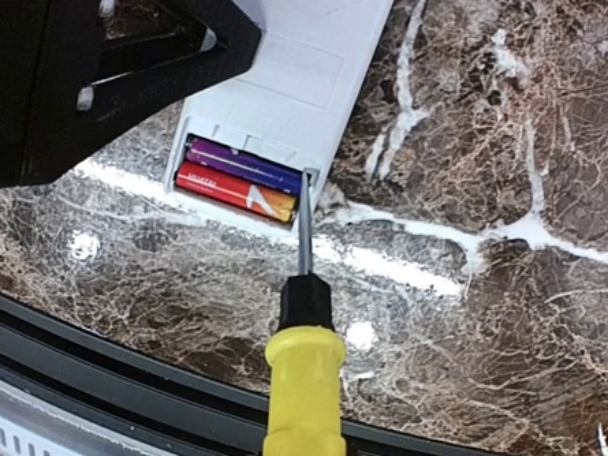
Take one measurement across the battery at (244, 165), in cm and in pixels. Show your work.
True size ≈ 4.0 cm
Endpoints: (189, 147), (299, 184)
Apparent size = √((299 - 189)² + (184 - 147)²) = 116 px
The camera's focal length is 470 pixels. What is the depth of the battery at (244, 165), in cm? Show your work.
Distance from the camera = focal length × true size / apparent size = 470 × 4.0 / 116 = 16.2 cm
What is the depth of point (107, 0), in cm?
8.0
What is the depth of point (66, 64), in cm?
7.9
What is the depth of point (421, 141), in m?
0.163
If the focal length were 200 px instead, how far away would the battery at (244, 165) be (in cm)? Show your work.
Distance from the camera = focal length × true size / apparent size = 200 × 4.0 / 116 = 6.9 cm
